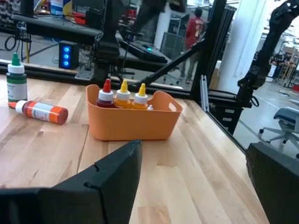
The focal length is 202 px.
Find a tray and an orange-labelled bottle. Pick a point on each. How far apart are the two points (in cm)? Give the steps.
Tray: pixel (132, 118), depth ≈ 41.9 cm
Orange-labelled bottle: pixel (39, 111), depth ≈ 42.7 cm
Difference across the image ≈ 20.4 cm
Depth difference = 42.7 - 41.9 = 0.8 cm
Distance = √(difference across the image² + depth difference²) = √(20.4² + 0.8²) = 20.4 cm
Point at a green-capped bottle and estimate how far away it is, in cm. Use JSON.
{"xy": [16, 77], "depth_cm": 44.5}
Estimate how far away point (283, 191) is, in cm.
7.5
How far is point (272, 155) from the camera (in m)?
0.085
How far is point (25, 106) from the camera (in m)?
0.431
